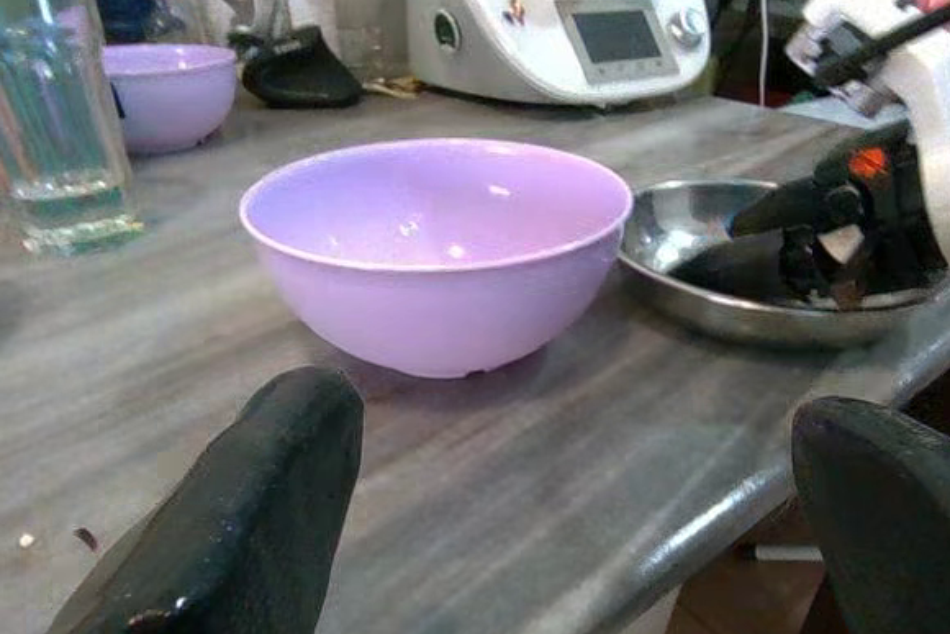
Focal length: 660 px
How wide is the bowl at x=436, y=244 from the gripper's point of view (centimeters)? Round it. Looks like 12 cm.
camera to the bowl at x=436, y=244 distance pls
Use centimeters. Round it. Roughly 31 cm.
